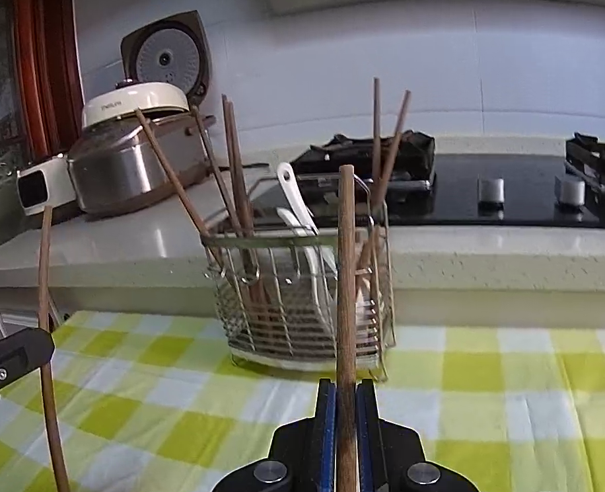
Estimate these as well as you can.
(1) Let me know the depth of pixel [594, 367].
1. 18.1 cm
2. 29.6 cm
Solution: 2
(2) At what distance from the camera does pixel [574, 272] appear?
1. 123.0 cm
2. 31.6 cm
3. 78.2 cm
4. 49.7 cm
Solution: 2
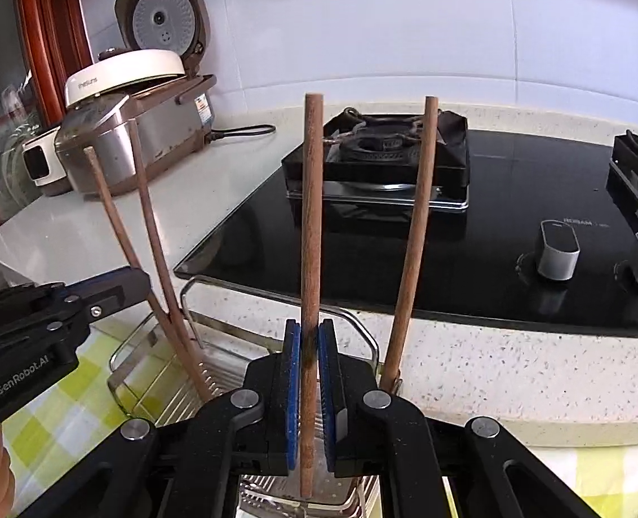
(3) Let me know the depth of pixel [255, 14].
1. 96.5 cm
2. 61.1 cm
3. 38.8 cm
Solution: 2
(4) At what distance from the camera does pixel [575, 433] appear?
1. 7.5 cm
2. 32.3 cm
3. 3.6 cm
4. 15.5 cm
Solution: 4
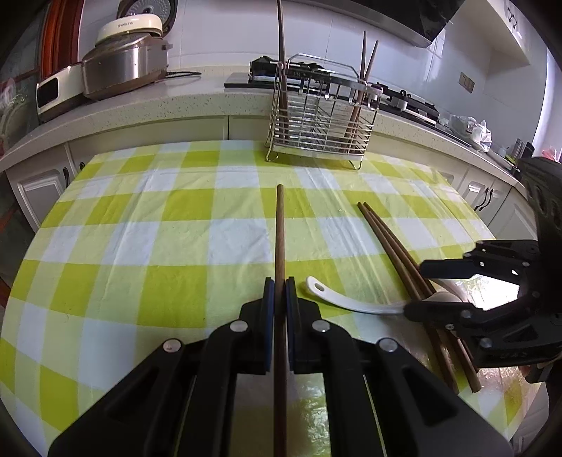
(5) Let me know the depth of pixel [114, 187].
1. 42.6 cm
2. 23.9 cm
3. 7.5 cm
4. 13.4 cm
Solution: 2
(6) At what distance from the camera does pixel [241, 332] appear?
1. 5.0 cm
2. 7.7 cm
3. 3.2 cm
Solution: 2
